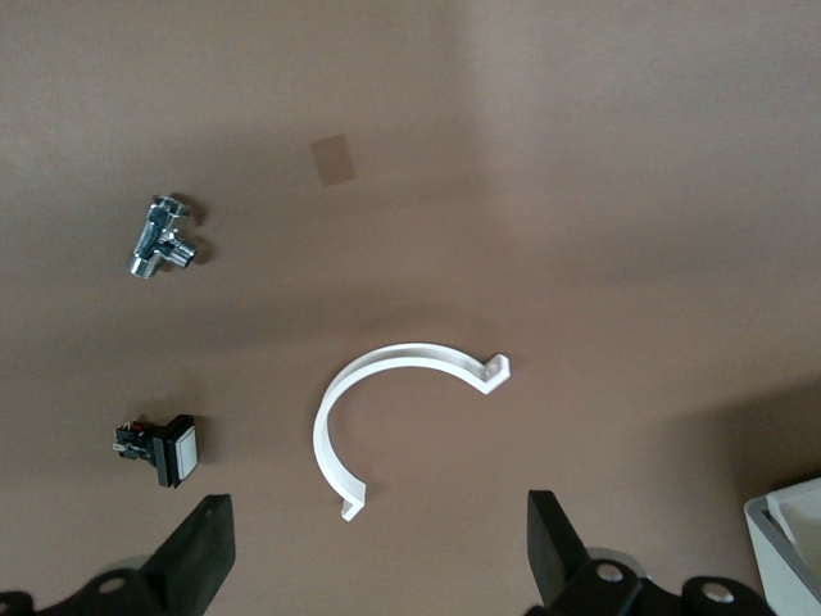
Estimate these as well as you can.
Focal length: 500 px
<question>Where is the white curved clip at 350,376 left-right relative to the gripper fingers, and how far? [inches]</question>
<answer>Left: 1.5 inches.</answer>
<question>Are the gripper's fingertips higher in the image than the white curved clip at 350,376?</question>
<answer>No.</answer>
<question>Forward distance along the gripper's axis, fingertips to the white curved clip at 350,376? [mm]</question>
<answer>213 millimeters.</answer>
